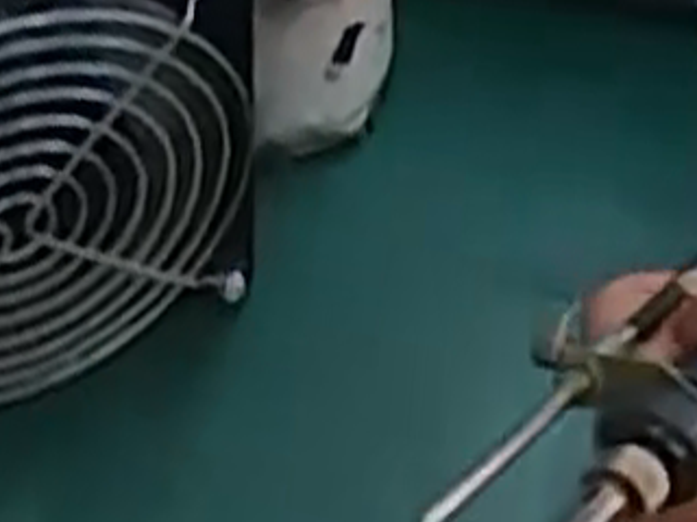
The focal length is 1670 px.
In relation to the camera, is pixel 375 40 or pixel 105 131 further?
pixel 375 40

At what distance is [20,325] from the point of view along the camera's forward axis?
1.225 ft

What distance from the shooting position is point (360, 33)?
1.406ft

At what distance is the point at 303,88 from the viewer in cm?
42.6

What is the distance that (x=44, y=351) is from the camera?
38.3 cm

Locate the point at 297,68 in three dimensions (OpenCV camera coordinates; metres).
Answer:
(-0.013, -0.048, 0.419)

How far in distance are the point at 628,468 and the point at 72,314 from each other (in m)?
0.146

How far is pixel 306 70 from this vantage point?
0.422 meters

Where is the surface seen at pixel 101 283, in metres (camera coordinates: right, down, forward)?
(-0.056, 0.005, 0.376)

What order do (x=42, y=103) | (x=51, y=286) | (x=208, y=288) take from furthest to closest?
1. (x=208, y=288)
2. (x=51, y=286)
3. (x=42, y=103)

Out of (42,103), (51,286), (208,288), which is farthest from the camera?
(208,288)

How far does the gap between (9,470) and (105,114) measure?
0.297ft

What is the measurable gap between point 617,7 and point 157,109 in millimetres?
191

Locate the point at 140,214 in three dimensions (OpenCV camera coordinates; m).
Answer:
(-0.046, -0.010, 0.369)

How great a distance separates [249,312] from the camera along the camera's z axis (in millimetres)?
415

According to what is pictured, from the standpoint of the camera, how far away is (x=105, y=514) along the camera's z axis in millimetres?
374

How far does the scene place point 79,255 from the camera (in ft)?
1.201

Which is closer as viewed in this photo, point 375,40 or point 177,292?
point 177,292

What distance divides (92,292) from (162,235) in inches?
0.80

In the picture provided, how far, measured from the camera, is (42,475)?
14.87 inches

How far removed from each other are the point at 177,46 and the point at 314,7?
0.079 meters

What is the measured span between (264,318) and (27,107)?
4.19 inches
